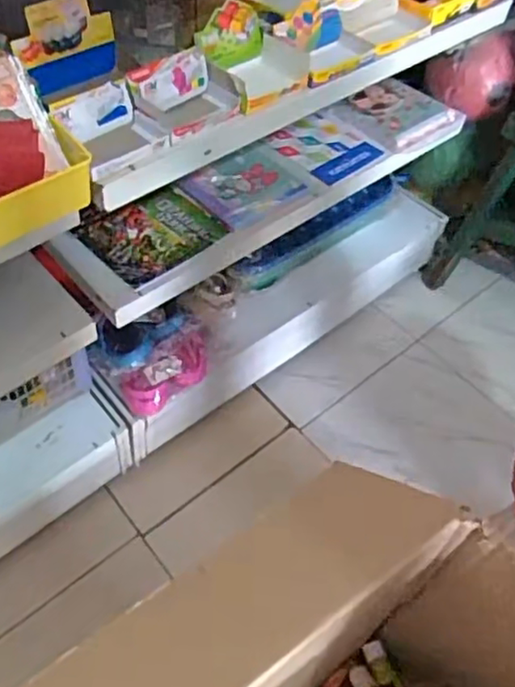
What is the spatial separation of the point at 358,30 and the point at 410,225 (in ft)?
1.889

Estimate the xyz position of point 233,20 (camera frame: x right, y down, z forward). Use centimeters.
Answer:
(-3.6, -47.9, 90.2)

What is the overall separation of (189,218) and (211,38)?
0.310 metres

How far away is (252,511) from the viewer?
4.257 feet

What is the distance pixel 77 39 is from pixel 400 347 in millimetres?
1063

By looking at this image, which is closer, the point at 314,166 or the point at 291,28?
the point at 291,28

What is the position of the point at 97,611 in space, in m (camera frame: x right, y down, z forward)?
(-0.294, 0.481, 1.176)

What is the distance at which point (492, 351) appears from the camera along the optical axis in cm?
161.1

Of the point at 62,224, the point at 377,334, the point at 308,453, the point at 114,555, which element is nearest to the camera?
the point at 62,224

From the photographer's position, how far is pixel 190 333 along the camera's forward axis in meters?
1.153

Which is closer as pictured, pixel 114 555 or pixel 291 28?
pixel 291 28

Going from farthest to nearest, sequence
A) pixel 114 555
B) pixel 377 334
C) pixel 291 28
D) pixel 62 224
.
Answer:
pixel 377 334 > pixel 114 555 > pixel 291 28 > pixel 62 224

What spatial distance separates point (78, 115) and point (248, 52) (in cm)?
31.1

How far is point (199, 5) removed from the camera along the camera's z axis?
0.966 metres

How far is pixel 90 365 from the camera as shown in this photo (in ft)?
3.720

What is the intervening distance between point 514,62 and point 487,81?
0.192 ft

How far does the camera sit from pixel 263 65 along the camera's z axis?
3.151 feet

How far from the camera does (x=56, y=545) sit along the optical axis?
1.183 metres

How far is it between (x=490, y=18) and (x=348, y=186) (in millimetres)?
394

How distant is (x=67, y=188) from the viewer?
2.303 feet

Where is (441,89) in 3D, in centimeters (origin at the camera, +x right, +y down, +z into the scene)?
(39.8, -56.2, 140.6)

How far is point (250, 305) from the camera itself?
1.305 metres

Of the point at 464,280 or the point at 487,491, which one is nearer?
the point at 487,491
